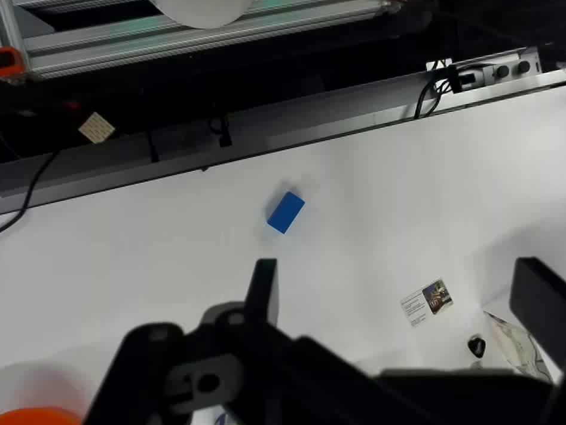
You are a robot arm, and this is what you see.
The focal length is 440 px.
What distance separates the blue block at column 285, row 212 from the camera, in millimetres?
684 millimetres
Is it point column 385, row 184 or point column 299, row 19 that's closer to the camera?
point column 299, row 19
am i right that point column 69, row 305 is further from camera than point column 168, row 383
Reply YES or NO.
YES
